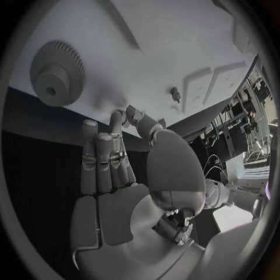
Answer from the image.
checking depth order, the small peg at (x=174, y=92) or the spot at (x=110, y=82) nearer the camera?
spot at (x=110, y=82)
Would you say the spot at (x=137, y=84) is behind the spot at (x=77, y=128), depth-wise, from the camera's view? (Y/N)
N.
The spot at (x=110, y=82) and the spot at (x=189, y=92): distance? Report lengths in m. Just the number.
0.130
